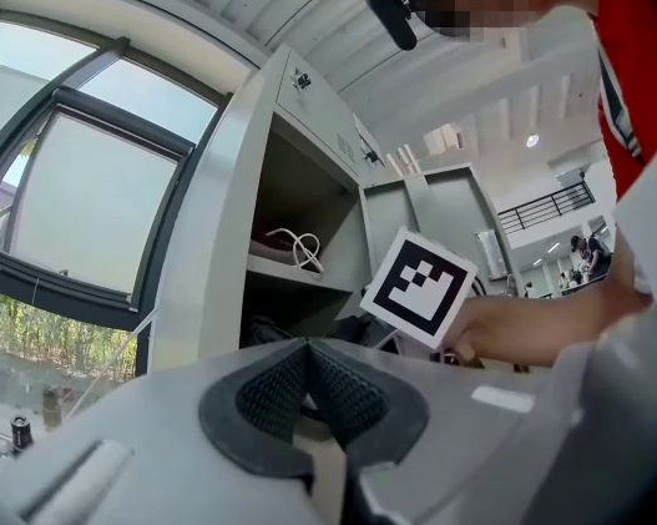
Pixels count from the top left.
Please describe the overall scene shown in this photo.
The photo shows an indoor space with a high white ceiling, large dark-framed windows on the left and a pale metal locker unit in the centre. A person in red reaches in from the right, near a white panel bearing a black and white square marker. Dark gripper jaws are visible in the foreground, and other people can be seen in the background.
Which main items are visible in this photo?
The visible items include a locker unit, large windows, a black and white square marker, dark gripper jaws, a person's arm and a black railing.
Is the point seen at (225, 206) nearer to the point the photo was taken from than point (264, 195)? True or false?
true
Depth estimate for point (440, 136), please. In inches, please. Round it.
Roughly 130 inches.
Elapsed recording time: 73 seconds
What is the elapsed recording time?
The elapsed recording time is 73 seconds.
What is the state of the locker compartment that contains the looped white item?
The locker compartment is open.
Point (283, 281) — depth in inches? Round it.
That's 10 inches.
